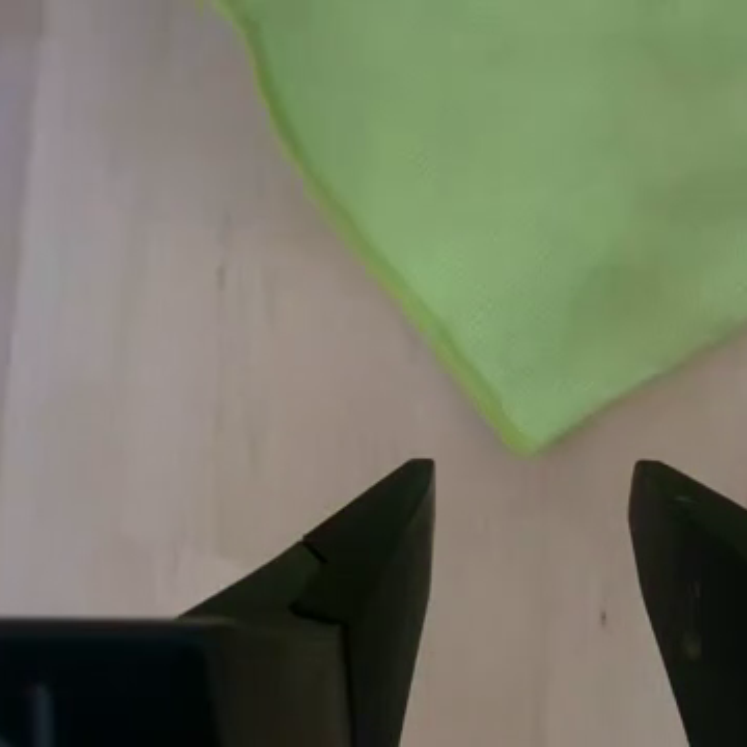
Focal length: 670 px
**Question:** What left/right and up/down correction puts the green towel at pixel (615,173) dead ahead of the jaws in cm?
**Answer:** 2.8 centimetres right, then 4.6 centimetres up

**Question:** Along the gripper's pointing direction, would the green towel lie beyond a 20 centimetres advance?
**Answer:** no

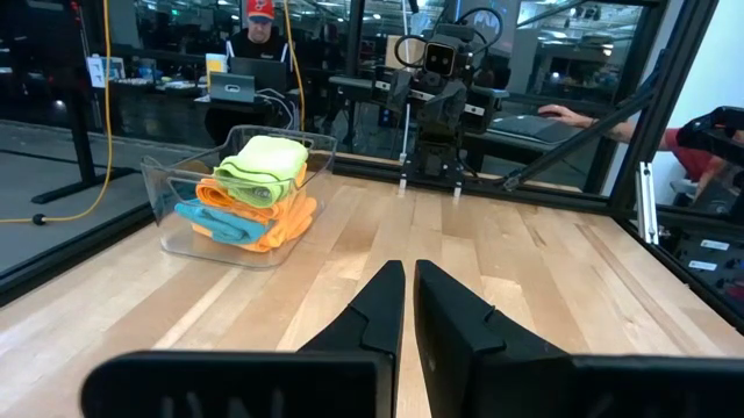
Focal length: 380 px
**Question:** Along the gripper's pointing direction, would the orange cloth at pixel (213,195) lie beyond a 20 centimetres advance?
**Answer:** yes

